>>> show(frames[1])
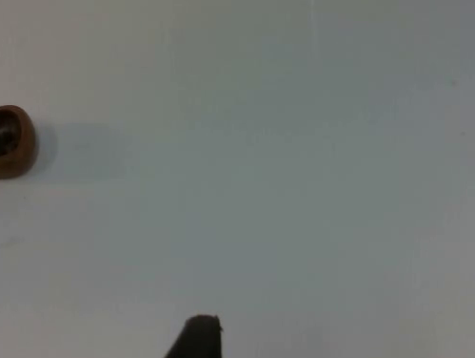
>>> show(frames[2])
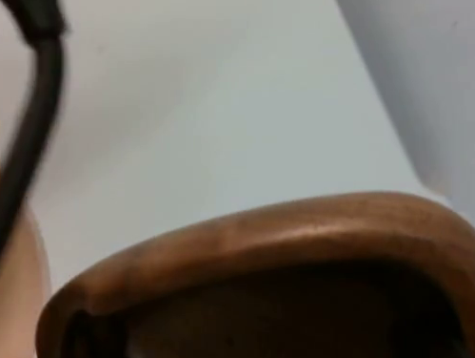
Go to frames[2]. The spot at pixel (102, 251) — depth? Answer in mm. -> around 370 millimeters
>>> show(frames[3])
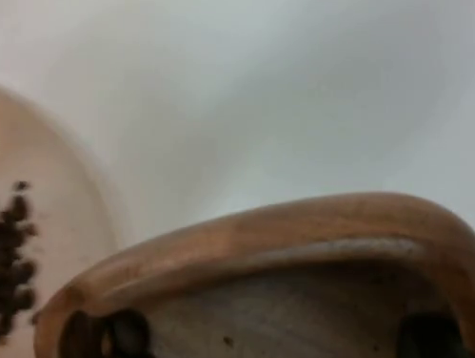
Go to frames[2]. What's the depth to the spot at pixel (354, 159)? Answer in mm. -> around 519 millimeters
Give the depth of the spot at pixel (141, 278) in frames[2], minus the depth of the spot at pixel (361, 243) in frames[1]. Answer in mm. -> -366 millimeters
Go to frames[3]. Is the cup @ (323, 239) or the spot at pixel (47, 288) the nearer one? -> the cup @ (323, 239)
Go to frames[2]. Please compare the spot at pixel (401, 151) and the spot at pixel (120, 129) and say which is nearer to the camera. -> the spot at pixel (120, 129)
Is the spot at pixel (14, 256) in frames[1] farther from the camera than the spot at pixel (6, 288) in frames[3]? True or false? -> true
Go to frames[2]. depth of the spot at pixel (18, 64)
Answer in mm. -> around 347 millimeters
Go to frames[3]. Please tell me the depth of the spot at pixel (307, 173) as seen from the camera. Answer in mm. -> around 329 millimeters
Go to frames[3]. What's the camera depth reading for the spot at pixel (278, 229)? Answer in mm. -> around 98 millimeters
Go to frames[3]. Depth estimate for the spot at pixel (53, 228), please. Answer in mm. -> around 325 millimeters
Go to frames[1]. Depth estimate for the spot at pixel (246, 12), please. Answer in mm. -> around 689 millimeters
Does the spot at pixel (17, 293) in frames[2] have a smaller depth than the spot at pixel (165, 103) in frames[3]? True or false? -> true
